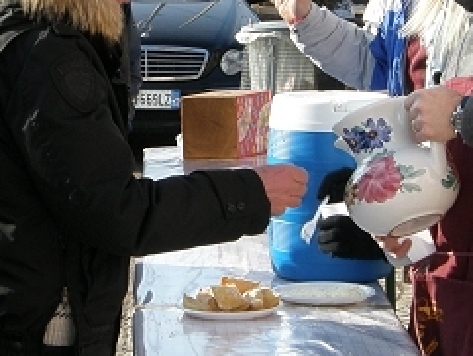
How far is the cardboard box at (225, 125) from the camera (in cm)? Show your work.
Edge pixels: (180, 124), (267, 124)
Actual size: about 26.1 cm
Apparent size = 267 - 180 = 87 px
Focal length: about 1660 px
Distance from the camera = focal length * actual size / apparent size = 1660 * 26.1 / 87 = 498.0 cm
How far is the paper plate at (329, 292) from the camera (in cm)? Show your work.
Edge pixels: (276, 293), (374, 293)
Actual size: about 21.8 cm
Apparent size = 374 - 276 = 98 px
Distance from the camera = focal length * actual size / apparent size = 1660 * 21.8 / 98 = 369.3 cm
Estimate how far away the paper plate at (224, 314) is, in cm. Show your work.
Edge pixels: (183, 313), (276, 311)
Actual size: about 19.8 cm
Apparent size = sqrt((276 - 183)^2 + (313 - 311)^2) = 93 px
Distance from the camera = focal length * actual size / apparent size = 1660 * 19.8 / 93 = 353.4 cm
